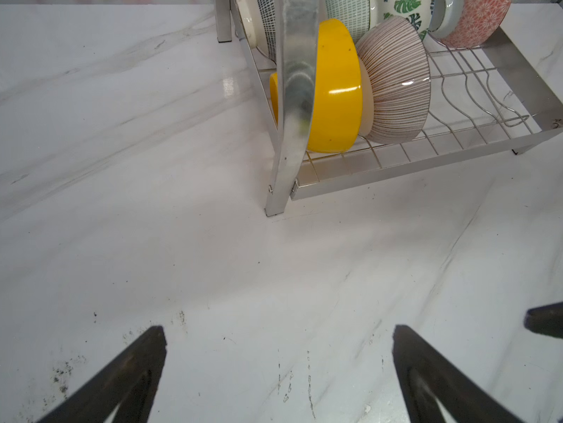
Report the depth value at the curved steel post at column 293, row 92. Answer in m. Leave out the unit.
0.13
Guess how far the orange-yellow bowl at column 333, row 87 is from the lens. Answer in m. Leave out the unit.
0.18
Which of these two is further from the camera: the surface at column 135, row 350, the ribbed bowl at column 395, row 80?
ribbed bowl at column 395, row 80
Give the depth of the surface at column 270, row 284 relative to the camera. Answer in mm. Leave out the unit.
244
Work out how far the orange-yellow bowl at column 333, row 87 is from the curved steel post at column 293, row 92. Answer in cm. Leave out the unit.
7
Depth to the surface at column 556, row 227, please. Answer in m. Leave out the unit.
0.32
